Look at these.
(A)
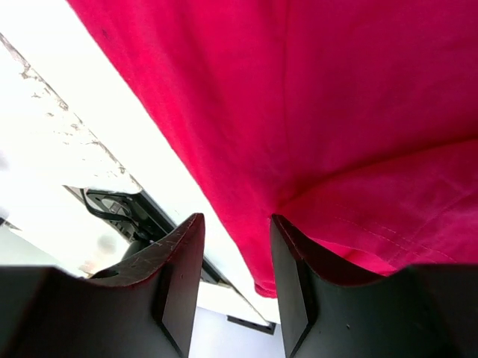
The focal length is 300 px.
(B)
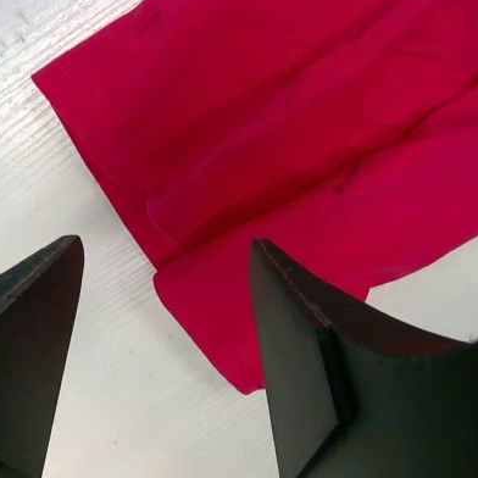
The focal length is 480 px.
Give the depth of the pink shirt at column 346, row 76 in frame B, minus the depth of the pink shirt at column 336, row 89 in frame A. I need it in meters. 0.135
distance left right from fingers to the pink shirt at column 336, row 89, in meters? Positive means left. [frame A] -0.037
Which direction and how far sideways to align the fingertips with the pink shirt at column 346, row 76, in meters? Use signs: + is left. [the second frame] -0.088
